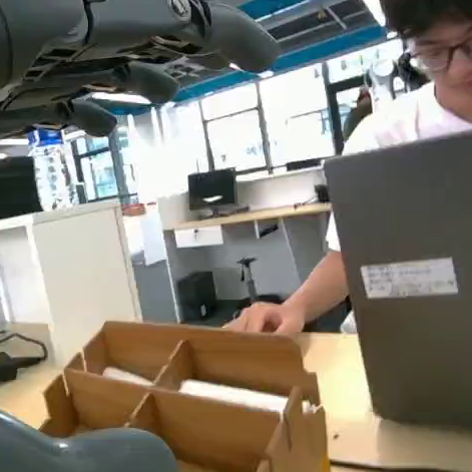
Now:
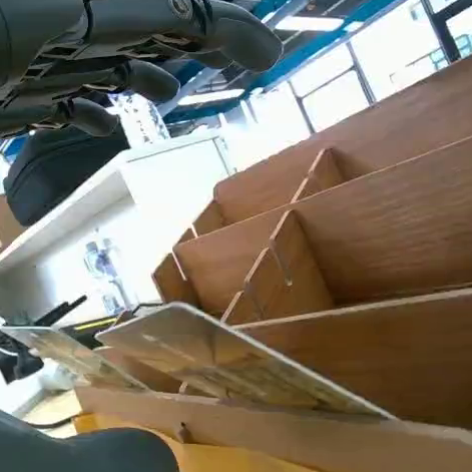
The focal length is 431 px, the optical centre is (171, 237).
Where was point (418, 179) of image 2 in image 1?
[221, 416]
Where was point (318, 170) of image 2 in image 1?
[176, 359]
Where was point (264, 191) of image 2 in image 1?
[139, 344]
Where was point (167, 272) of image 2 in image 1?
[56, 390]
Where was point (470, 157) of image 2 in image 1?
[246, 419]
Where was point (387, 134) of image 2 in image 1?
[220, 351]
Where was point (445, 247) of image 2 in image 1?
[227, 454]
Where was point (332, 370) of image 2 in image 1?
out of view
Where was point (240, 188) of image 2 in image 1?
[123, 333]
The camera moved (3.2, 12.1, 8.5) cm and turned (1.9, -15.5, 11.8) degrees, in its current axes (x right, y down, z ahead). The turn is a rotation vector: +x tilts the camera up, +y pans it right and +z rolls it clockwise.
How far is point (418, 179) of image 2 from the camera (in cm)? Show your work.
Same point in image 1: (221, 416)
Lens distortion: small
With the camera's turn undone = (221, 416) rotated by (-1.9, 15.5, -11.8) degrees = (389, 421)
Parallax in y = 421 − 179 = 242 px
Pixels from centre = 421 − 237 = 184 px
Depth = (focal length × move down − pixels from centre × move ahead) ÷ parallax = (431 × 12.1 − 184 × 8.5) ÷ 242 = (5215.1 − 1564) ÷ 242 = 3651.1 ÷ 242 = 15.1 cm
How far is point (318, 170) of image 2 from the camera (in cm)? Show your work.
Same point in image 1: (176, 359)
Lens distortion: small
With the camera's turn undone = (176, 359) rotated by (-1.9, 15.5, -11.8) degrees = (324, 365)
Parallax in y = 365 − 170 = 195 px
Pixels from centre = 365 − 237 = 128 px
Depth = (focal length × move down − pixels from centre × move ahead) ÷ parallax = (431 × 12.1 − 128 × 8.5) ÷ 195 = (5215.1 − 1088) ÷ 195 = 4127.1 ÷ 195 = 21.2 cm
